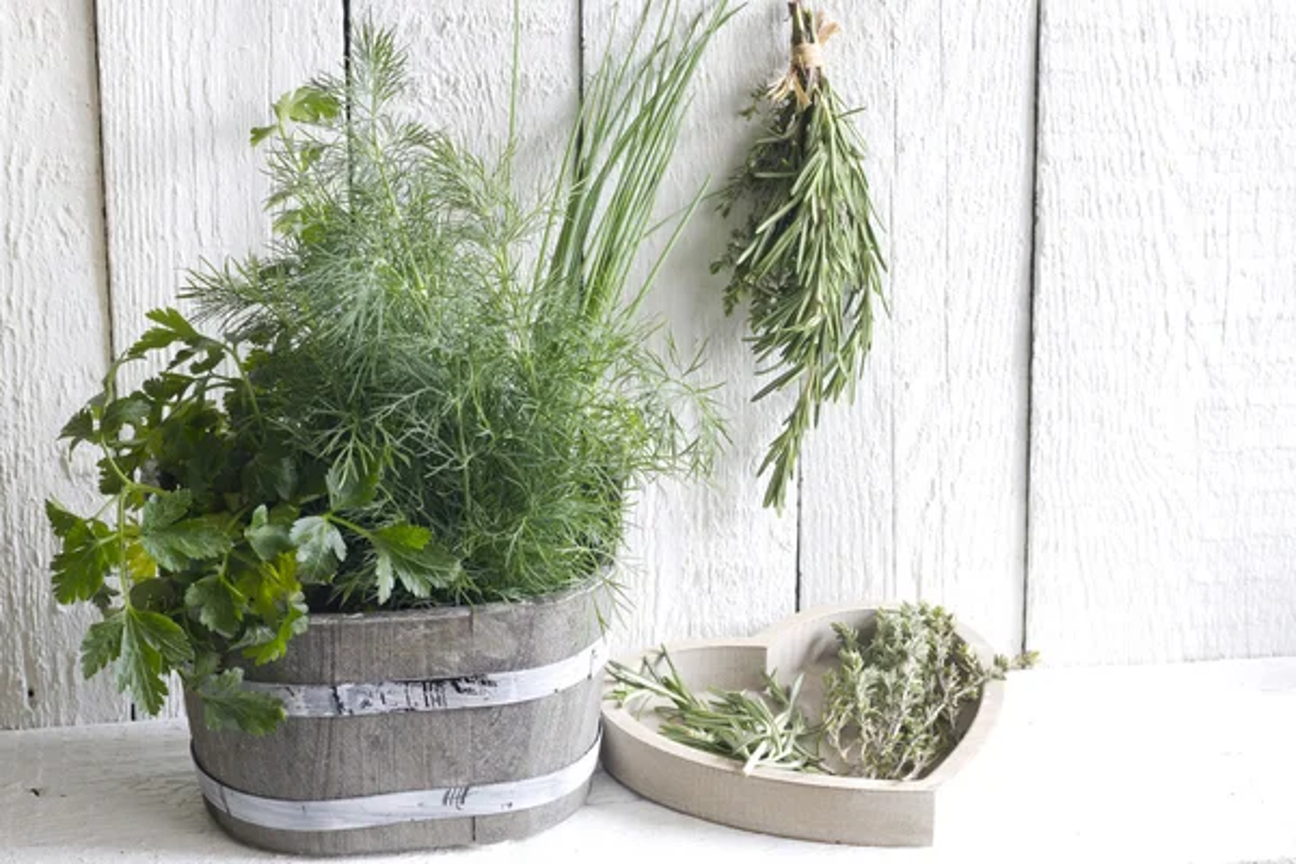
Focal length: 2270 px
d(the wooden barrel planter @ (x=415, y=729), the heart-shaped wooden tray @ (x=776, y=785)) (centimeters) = 21.6
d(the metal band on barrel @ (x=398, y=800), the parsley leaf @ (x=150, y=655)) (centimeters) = 17.5
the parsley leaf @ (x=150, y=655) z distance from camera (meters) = 1.197
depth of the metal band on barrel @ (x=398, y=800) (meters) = 1.284
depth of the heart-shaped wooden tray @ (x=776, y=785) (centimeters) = 132.6
